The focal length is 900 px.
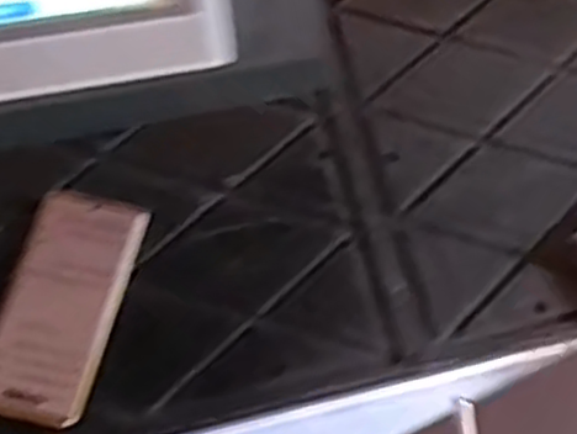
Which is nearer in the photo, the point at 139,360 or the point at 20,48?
the point at 20,48

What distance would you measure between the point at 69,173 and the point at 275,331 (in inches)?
7.86

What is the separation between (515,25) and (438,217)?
0.657 feet

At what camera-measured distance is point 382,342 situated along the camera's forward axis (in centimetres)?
65.2

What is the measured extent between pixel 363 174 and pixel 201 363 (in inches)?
7.43

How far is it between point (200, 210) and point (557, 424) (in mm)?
328

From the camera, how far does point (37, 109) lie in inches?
14.67

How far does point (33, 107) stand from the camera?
1.220 feet

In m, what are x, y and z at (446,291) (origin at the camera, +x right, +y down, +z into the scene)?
(0.118, 0.056, 0.667)

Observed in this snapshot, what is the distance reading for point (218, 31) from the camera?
361 millimetres

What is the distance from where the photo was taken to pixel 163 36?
35.8cm

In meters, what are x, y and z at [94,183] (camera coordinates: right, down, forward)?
(-0.149, -0.026, 0.705)

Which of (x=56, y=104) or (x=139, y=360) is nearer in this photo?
(x=56, y=104)

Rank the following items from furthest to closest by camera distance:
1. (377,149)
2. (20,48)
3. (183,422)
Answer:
(377,149) > (183,422) > (20,48)

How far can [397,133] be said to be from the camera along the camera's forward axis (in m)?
0.712

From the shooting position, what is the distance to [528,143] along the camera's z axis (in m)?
0.715

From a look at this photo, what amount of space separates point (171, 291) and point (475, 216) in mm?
236

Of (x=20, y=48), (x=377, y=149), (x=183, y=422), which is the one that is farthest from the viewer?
(x=377, y=149)

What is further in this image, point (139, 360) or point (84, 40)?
point (139, 360)

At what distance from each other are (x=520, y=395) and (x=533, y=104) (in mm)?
337

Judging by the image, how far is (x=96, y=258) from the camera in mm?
658

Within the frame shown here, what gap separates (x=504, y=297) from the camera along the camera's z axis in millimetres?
664

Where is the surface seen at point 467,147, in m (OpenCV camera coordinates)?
(0.143, -0.056, 0.711)
